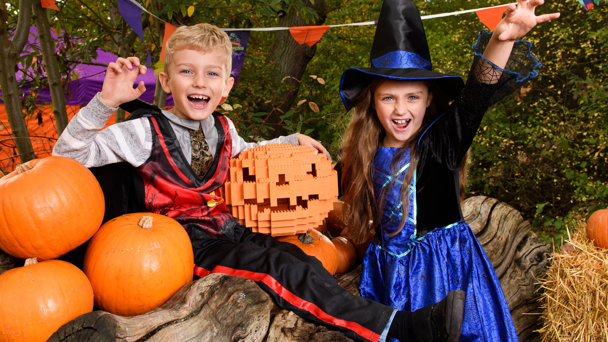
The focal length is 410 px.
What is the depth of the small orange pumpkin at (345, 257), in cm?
322.1
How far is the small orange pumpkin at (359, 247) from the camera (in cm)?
336.7
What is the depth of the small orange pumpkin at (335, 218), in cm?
356.4
